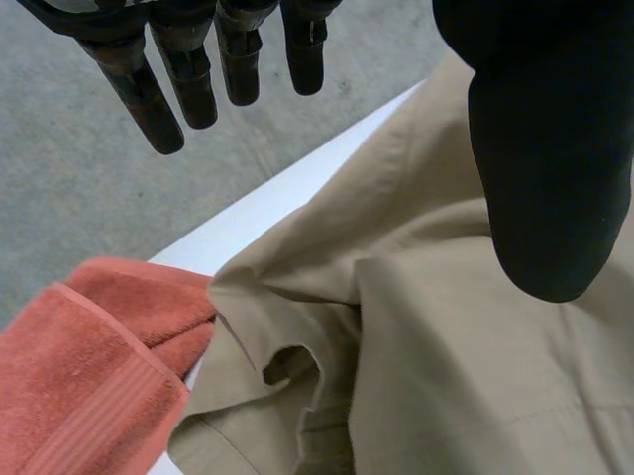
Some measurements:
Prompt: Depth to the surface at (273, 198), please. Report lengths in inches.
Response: Depth: 26 inches.

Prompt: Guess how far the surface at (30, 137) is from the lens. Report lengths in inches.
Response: The camera is 22 inches from the surface at (30, 137).

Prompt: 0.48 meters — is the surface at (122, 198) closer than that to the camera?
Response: no

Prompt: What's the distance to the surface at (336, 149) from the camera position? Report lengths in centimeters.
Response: Around 73 centimeters.

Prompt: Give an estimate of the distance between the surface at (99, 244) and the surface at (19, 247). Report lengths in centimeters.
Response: I get 11 centimeters.

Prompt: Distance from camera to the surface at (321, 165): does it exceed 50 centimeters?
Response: yes

